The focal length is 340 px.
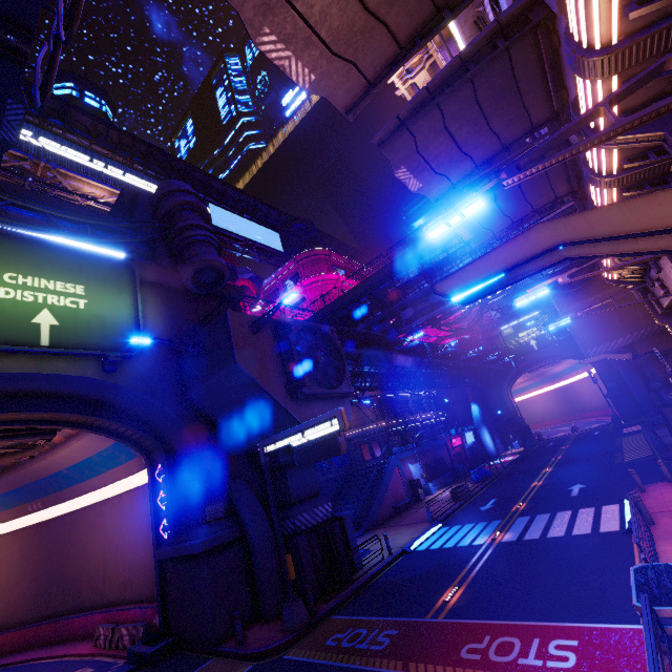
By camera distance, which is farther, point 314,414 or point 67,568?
point 67,568

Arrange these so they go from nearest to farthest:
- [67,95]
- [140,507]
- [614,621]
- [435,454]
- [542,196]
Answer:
1. [614,621]
2. [542,196]
3. [140,507]
4. [435,454]
5. [67,95]

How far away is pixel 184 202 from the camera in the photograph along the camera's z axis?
21000 millimetres

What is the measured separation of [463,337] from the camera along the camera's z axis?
172 feet

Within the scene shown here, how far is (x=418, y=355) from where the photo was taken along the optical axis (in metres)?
31.2

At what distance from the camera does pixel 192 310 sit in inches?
812

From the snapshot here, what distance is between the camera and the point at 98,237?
16500 mm

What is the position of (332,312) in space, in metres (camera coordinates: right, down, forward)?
(-0.35, -2.26, 32.16)

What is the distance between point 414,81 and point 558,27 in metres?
14.6

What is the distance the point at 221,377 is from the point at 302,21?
527 inches

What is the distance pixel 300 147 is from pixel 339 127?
10594mm

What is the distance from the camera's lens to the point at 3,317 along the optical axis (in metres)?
13.2

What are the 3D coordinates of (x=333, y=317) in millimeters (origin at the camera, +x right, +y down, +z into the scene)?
(-254, -1777, 32500)

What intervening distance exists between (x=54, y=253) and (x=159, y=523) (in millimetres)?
14813

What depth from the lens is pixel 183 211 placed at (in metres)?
21.1

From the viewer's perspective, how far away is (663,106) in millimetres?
2926

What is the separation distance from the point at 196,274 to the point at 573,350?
53419mm

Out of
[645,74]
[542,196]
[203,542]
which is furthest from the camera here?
[203,542]

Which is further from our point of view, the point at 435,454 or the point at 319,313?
the point at 435,454

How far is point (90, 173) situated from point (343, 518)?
4172 centimetres

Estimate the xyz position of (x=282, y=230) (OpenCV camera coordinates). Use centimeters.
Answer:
(-933, -1856, 5909)

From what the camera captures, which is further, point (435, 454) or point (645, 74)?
point (435, 454)

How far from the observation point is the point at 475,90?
8.35 meters
